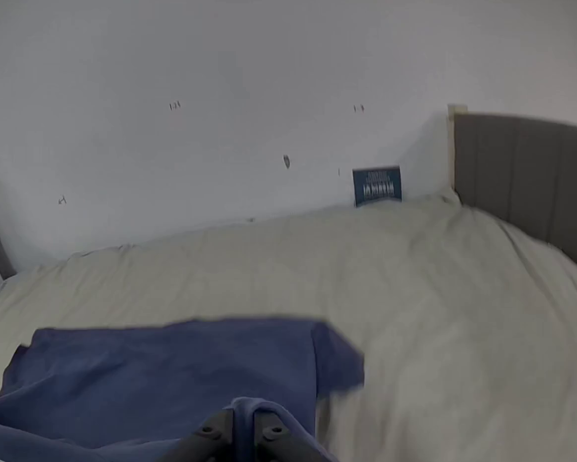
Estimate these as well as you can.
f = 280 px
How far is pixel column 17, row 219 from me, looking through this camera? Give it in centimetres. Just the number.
99.2
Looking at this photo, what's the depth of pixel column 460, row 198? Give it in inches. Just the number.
32.9
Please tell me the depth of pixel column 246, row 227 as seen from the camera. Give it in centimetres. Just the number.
89.8
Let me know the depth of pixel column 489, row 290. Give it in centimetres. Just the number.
39.4
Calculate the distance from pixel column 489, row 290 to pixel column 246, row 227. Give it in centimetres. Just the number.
69.9
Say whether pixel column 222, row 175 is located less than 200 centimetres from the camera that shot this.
yes
